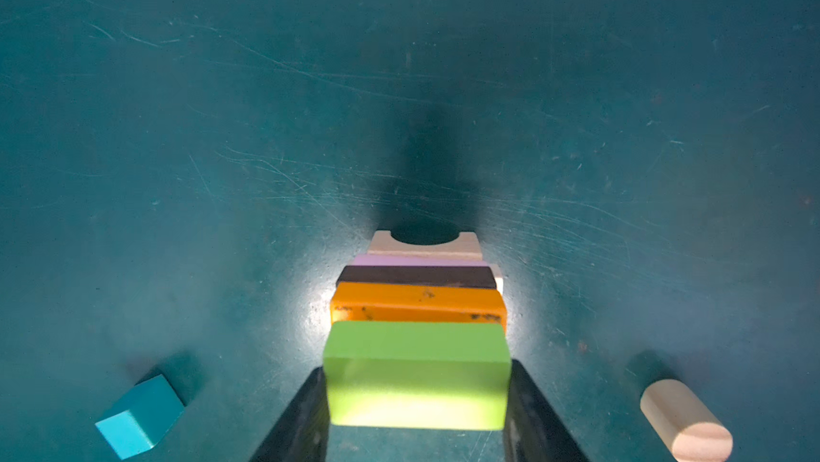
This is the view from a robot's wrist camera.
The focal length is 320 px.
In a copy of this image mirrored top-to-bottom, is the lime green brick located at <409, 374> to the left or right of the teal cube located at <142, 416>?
right
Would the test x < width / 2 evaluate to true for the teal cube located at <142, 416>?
yes
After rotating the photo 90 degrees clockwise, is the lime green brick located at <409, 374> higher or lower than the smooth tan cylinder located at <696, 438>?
higher
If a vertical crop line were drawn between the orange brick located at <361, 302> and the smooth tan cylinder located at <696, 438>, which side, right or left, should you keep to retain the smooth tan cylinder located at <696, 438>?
right
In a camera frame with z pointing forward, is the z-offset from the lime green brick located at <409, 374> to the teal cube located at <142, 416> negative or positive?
positive
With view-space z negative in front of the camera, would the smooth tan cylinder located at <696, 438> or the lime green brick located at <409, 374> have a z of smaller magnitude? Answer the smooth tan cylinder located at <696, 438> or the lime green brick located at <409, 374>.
the lime green brick
